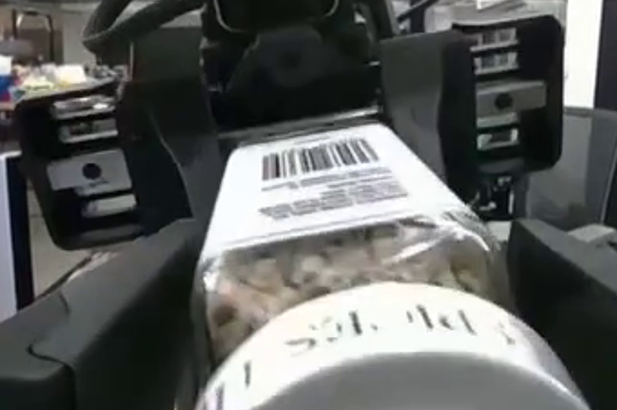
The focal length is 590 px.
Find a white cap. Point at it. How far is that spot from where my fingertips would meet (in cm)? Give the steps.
Where the fingertips would meet: pixel (363, 249), depth: about 11.0 cm
White cap: pixel (396, 376), depth: about 5.4 cm
Forward = object depth - fingertip depth = 5.4 - 11.0 = -5.6 cm
Right of the fingertips: about -0.2 cm
Down from the fingertips: about 0.2 cm
Total distance = sqrt(forward^2 + right^2 + down^2) = sqrt((-5.6)^2 + (-0.2)^2 + 0.2^2) = 5.6 cm
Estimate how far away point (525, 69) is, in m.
0.201
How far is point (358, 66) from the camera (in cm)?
19.5
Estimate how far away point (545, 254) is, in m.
0.091
